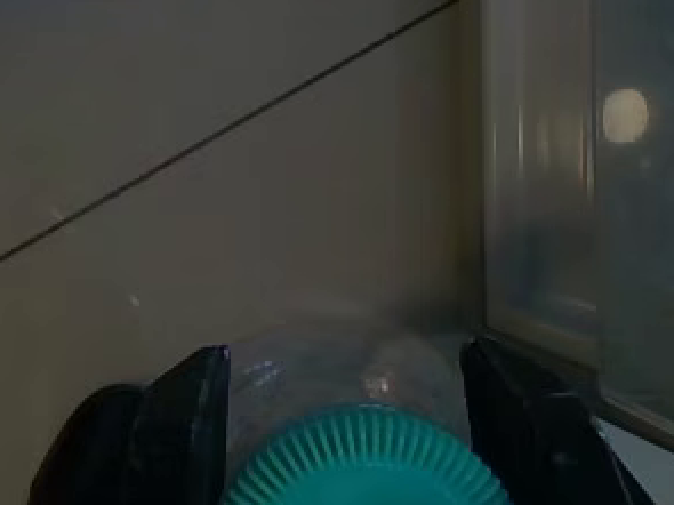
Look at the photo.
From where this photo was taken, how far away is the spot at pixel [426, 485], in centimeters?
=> 7.8 centimeters.
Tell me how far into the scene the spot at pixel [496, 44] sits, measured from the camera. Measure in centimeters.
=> 62.5 centimeters.
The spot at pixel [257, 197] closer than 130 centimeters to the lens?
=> Yep.
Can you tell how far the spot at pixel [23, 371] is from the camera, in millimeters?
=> 650 millimeters.
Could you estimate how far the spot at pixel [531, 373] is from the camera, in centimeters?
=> 9.8 centimeters.
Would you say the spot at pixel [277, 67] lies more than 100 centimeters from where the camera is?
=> Nope.
